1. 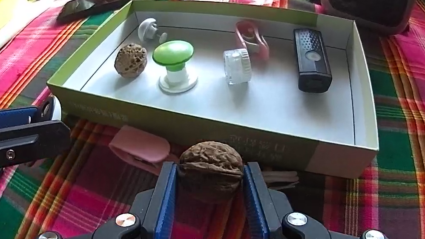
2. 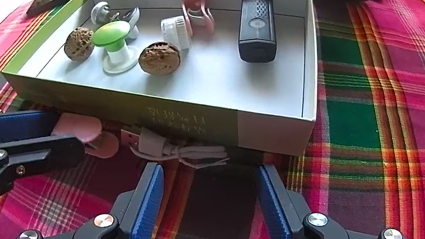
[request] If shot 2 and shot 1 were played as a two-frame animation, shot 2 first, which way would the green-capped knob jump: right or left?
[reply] right
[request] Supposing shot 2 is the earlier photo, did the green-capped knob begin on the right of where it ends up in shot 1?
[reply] no
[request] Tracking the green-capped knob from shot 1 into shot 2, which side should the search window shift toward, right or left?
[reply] left
